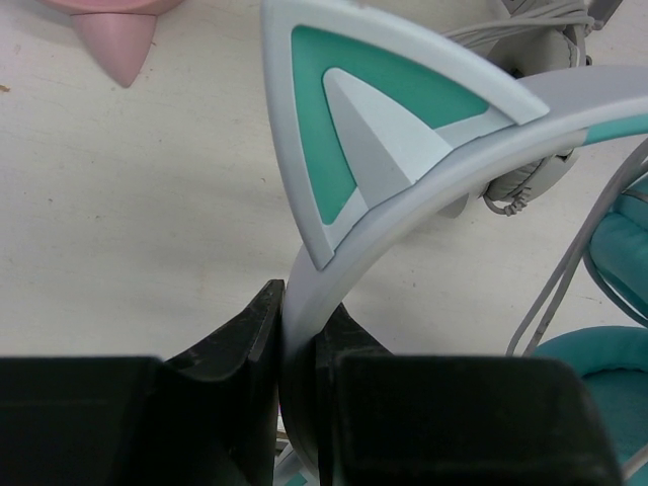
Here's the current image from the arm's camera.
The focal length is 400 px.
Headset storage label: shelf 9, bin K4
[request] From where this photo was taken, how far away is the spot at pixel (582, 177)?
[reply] 34.5 centimetres
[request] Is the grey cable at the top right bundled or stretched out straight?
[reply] Bundled
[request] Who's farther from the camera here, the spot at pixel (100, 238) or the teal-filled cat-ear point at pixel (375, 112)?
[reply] the spot at pixel (100, 238)
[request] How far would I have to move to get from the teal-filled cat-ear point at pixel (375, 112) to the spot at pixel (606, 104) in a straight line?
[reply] 4.1 centimetres
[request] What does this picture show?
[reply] A black gripper holds a white headband with a teal and white cat ear above a pale surface, with a pink pointed object, grey cables and teal padded parts nearby.
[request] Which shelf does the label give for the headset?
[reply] The label gives shelf 9.
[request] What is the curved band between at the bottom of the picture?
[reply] The curved band is between the two black gripper jaws.
